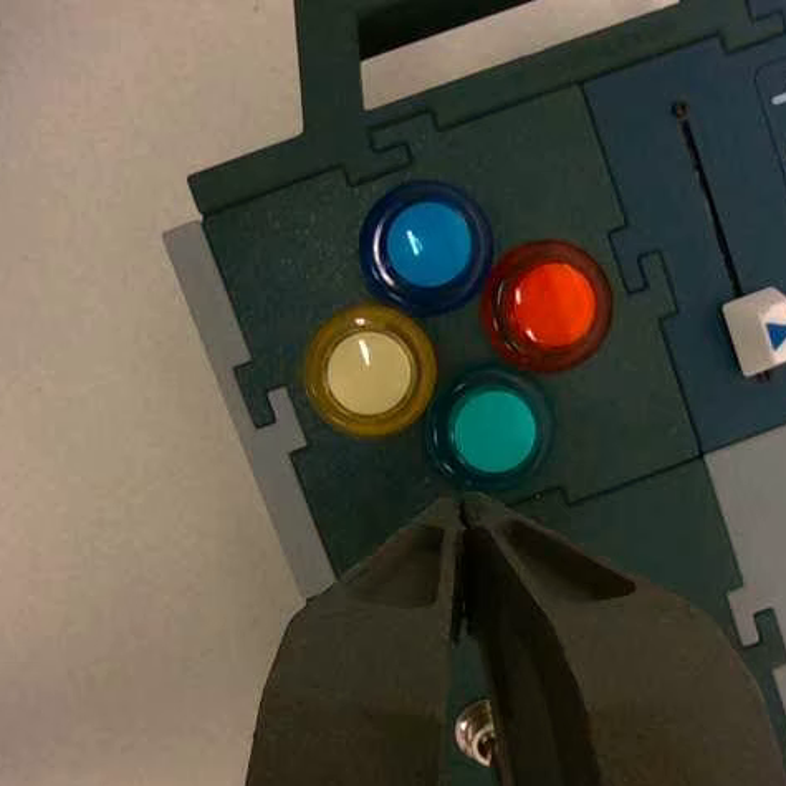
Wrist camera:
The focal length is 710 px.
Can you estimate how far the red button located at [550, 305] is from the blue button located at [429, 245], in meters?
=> 0.032 meters
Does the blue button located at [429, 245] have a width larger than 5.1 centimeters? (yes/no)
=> no
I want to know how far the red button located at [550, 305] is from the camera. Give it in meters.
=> 0.168 meters
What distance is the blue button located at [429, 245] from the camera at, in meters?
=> 0.166 meters
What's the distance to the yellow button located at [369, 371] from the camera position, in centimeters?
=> 16.9 centimeters
